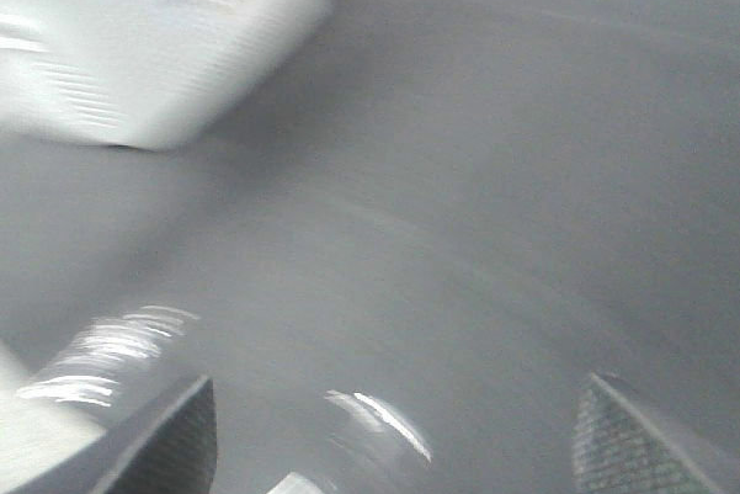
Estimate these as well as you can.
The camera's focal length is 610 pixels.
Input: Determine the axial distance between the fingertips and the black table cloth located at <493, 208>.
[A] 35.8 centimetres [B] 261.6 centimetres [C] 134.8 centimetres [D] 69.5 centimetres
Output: [A]
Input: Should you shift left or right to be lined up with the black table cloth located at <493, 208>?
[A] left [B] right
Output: [B]
